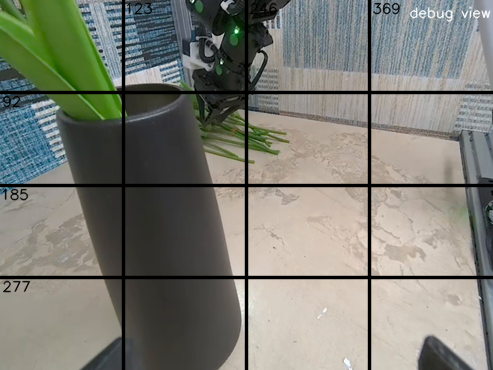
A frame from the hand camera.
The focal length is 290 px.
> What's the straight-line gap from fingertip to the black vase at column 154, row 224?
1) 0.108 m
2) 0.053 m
1
